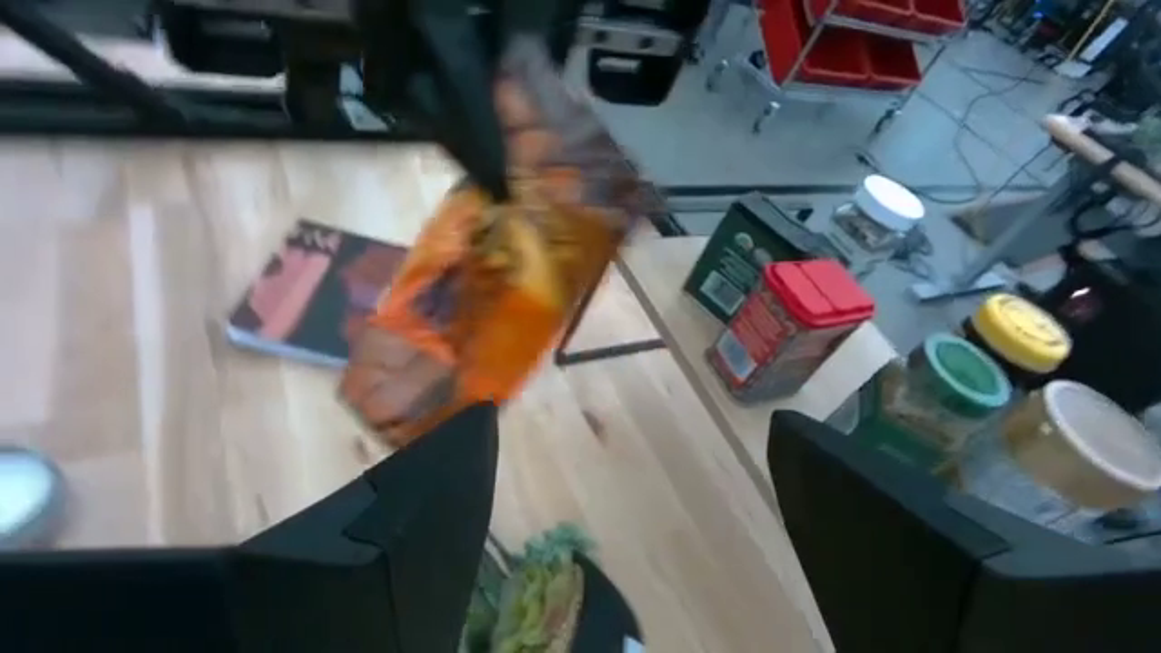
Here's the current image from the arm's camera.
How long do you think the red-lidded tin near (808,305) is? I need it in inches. Estimated 3.8 inches.
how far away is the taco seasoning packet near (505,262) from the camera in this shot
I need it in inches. About 6.1 inches from the camera.
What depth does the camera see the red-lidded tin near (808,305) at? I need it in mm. The camera is 318 millimeters from the red-lidded tin near (808,305).
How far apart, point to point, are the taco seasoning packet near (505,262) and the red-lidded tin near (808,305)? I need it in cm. 21.6 centimeters
